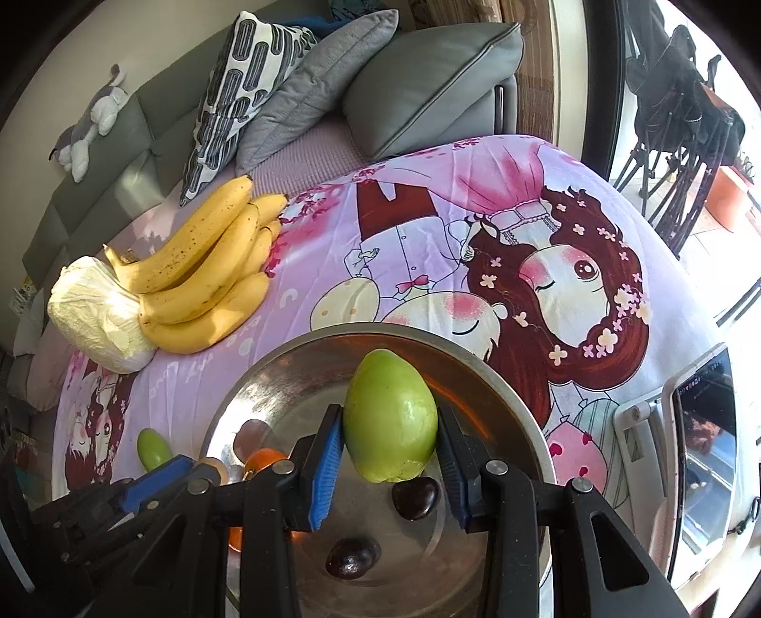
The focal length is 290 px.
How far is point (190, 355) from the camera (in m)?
0.265
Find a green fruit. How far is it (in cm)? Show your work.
Location: (389, 408)
Edge pixels: (343, 415), (437, 415)
Apparent span = 437 - 343 = 94 px
Actual span ≈ 3.5 cm
Distance = focal length × actual span / apparent span = 290 × 3.5 / 94 = 10.8 cm
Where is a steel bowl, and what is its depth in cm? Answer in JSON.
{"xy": [429, 569], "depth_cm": 13.3}
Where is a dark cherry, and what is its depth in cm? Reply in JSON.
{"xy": [352, 556], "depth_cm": 13.0}
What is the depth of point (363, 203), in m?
0.303
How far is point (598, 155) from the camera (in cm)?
51.0
